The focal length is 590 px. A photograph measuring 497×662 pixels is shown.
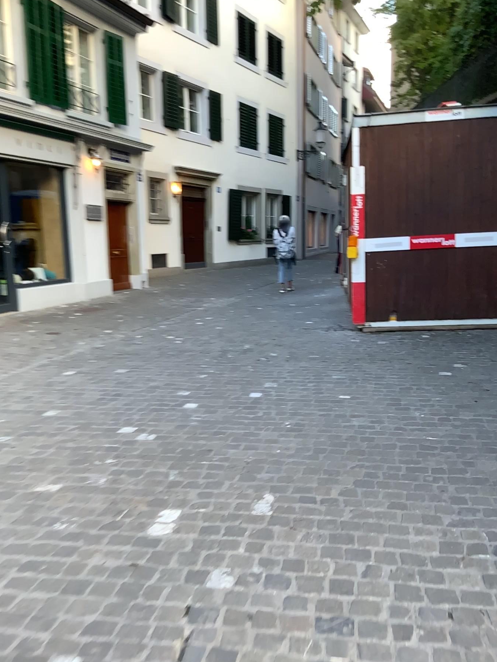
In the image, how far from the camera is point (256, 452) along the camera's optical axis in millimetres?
3279

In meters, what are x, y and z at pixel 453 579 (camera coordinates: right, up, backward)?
(0.69, -0.83, -1.98)

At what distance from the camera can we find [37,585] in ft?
6.68

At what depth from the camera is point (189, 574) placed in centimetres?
207

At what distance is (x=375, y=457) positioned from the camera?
3107 millimetres

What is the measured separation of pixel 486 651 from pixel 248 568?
80 cm

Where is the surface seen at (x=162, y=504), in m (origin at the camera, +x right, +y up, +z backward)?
(-0.38, -0.78, -2.64)

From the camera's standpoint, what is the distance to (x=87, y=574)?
2.09m

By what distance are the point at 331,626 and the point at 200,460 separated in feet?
4.96

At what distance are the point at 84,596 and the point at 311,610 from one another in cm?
75

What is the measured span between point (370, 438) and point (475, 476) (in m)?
0.71

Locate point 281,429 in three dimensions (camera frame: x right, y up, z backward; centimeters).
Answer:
(20, -61, -365)

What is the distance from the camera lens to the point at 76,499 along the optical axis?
8.99ft

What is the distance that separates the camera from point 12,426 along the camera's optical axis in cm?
391

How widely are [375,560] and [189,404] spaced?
7.76 ft

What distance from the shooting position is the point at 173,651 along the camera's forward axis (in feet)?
5.54

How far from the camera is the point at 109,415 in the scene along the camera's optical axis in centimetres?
408

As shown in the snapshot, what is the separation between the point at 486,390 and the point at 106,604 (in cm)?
321
